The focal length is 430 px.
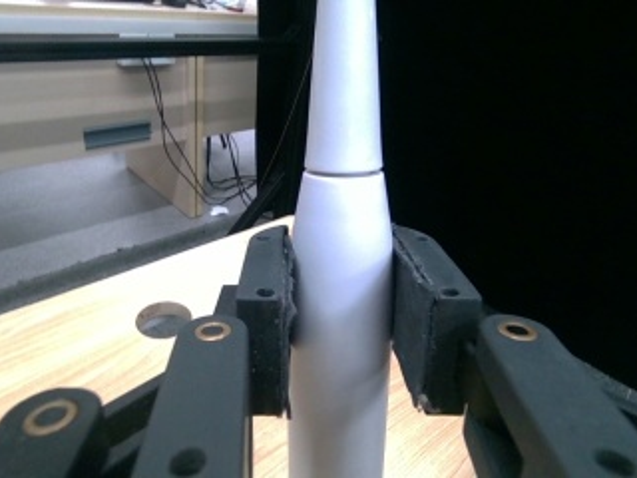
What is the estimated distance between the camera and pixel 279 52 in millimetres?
1341

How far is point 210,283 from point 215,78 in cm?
131.8

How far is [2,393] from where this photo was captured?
0.300 meters

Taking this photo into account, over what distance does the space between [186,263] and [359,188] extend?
402 mm

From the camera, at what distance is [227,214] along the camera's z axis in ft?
6.153

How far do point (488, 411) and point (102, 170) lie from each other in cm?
231.4

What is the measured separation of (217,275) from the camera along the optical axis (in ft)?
1.491

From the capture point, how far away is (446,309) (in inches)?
3.05

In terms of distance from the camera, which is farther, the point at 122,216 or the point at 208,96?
the point at 122,216

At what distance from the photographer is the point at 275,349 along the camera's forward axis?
76mm

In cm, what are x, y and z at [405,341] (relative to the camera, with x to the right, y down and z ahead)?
(1.8, 2.2, 9.2)

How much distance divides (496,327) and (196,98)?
5.311ft

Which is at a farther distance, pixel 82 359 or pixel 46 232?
pixel 46 232

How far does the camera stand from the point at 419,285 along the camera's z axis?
0.277 feet

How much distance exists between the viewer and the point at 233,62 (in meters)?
1.585

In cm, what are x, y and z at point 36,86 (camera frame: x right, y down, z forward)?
(-80.1, -43.3, 117.3)

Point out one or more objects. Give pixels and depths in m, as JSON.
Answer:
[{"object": "toothbrush handle", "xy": [343, 299], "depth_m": 0.095}]

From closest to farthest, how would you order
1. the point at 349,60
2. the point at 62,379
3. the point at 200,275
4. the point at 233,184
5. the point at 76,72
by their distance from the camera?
the point at 349,60, the point at 62,379, the point at 200,275, the point at 76,72, the point at 233,184
